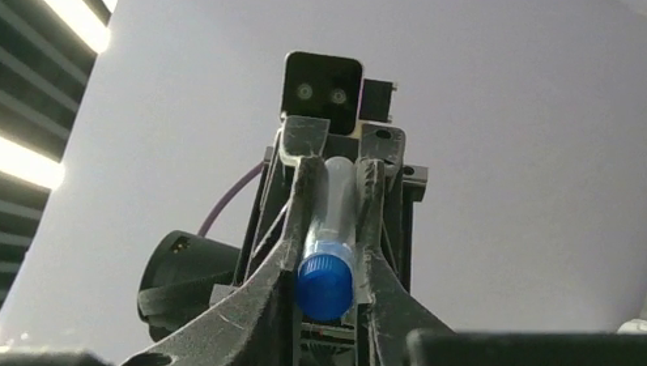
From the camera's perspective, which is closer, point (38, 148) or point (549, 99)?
point (549, 99)

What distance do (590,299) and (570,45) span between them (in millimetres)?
368

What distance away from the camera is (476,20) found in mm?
821

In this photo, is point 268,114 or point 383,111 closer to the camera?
point 383,111

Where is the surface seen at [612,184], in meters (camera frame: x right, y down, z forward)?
(0.413, 0.003, 0.786)

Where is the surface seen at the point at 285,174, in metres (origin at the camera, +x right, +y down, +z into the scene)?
(-0.016, -0.004, 0.242)

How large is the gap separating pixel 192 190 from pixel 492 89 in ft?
1.488

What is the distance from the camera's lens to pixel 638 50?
2.639 ft

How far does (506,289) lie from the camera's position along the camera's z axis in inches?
30.71

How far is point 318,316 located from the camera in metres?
0.132

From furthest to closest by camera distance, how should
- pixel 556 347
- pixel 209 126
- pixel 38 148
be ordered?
pixel 38 148, pixel 209 126, pixel 556 347

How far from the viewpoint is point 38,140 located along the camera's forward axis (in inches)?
139.82

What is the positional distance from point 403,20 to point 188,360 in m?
0.808

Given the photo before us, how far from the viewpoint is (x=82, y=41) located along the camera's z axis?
3411mm

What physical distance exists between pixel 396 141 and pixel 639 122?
68.6cm

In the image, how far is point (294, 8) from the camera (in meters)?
0.837

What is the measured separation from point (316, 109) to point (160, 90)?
0.593 metres

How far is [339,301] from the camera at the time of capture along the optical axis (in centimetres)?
13.1

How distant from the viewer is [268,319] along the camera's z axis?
0.301 ft

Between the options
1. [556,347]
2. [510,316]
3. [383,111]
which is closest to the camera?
[556,347]

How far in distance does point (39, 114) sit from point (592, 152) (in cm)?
342.4

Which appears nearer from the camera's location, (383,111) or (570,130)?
(383,111)

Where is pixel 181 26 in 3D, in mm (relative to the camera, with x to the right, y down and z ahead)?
(-208, -229, 845)
